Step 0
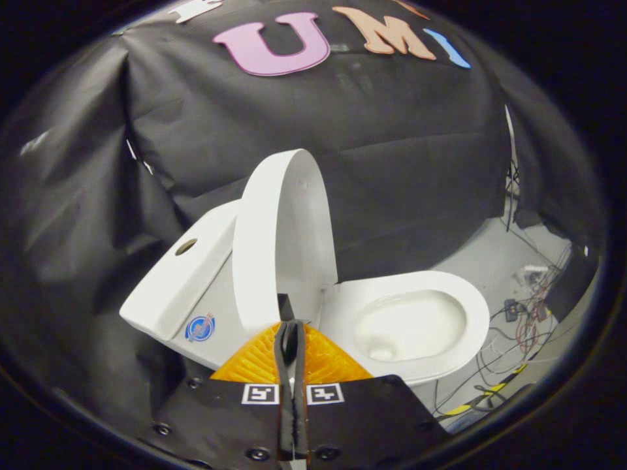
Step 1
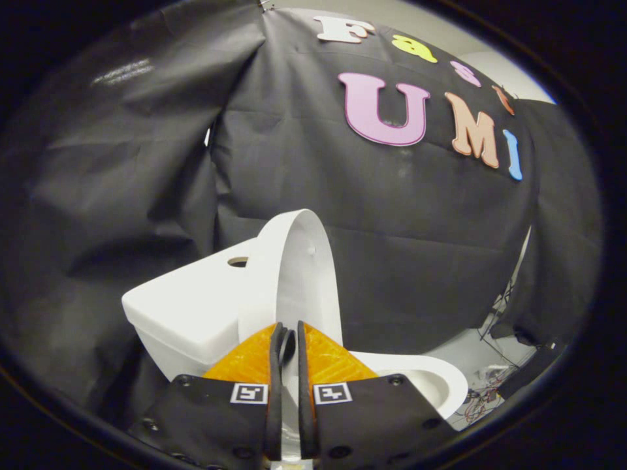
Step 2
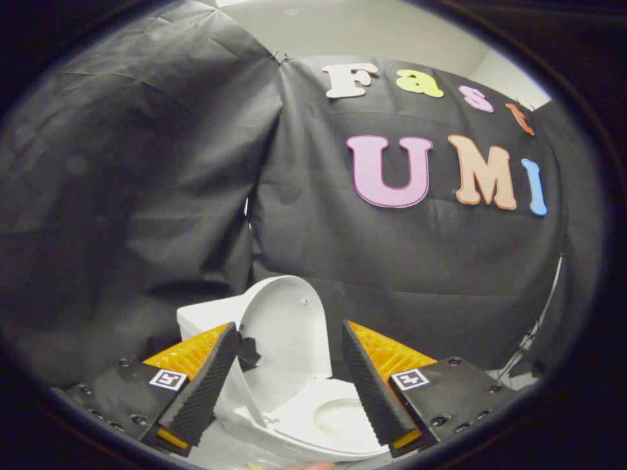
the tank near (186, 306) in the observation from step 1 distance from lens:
148 mm
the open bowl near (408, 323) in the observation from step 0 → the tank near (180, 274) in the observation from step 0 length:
469 mm
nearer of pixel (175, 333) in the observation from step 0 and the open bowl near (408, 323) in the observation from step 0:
Pixel (175, 333) in the observation from step 0
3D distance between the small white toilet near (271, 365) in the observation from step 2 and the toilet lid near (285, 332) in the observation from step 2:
98 mm
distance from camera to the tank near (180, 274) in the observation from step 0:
237 mm
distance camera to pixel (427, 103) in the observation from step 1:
513 mm
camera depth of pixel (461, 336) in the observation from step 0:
302 mm
